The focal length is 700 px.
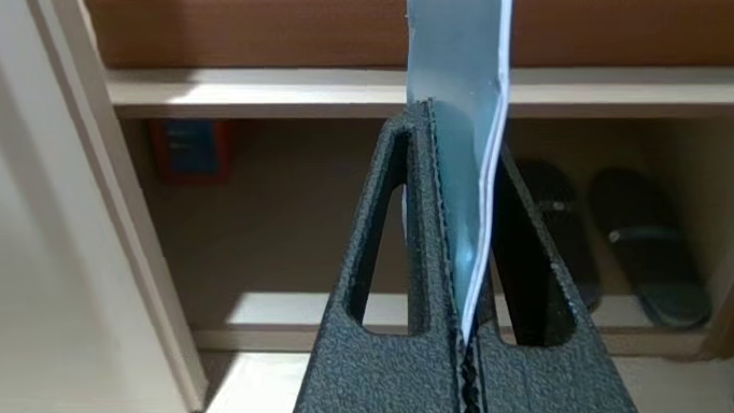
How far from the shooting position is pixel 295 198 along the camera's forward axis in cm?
106.9

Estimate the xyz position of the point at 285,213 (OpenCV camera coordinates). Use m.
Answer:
(-0.122, 0.009, 1.050)

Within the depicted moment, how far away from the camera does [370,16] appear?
25.75 inches

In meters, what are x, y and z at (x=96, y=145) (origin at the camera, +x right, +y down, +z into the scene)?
(-0.231, -0.053, 0.593)

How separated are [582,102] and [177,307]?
1.605 ft

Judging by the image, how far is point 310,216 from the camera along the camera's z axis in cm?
104.6

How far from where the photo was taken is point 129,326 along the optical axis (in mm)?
758

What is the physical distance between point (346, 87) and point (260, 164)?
0.470m

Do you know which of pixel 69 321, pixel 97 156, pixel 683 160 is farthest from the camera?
pixel 683 160

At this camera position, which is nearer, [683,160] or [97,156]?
[97,156]

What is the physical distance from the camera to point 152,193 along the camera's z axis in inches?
42.41

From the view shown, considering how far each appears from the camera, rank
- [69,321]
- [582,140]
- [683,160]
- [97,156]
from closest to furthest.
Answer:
[97,156] → [69,321] → [683,160] → [582,140]

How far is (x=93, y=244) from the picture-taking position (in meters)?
0.668

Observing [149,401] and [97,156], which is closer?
[97,156]

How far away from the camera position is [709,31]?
2.127 ft

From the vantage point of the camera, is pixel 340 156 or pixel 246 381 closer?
pixel 246 381

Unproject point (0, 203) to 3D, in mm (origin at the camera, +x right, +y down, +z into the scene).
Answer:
(-332, -3, 630)

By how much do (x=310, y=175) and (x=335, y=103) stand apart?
1.449 feet

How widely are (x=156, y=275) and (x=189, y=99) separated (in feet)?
0.620

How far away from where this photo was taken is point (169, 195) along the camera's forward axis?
3.544 ft

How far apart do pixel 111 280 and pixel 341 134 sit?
1.764 feet

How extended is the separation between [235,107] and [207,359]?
16.86 inches

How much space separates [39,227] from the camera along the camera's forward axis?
2.135ft
